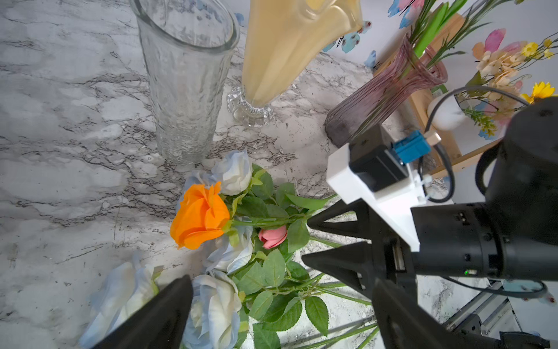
The point at (58, 89) is how far from the camera?
A. 487 mm
B. 265 mm
-> B.
Camera-to-point at (229, 325) range?
A. 189 mm
B. 275 mm
C. 401 mm
D. 585 mm
-> A.
depth check: the point at (340, 318) vs the point at (482, 289), which is farther
A. the point at (482, 289)
B. the point at (340, 318)
-> A.
Using depth, how far is the point at (340, 318) from the point at (53, 258)?
A. 386 mm
B. 220 mm
-> A.
How far is the point at (229, 303) from where the picture was taken?
A. 308 mm
B. 200 mm
-> B.
If I'm looking through this camera, how far away is the point at (53, 258)?
A. 210 mm
B. 393 mm
-> A.
How far from the point at (482, 289) is the point at (229, 325)?
A. 998 mm
B. 667 mm
-> B.
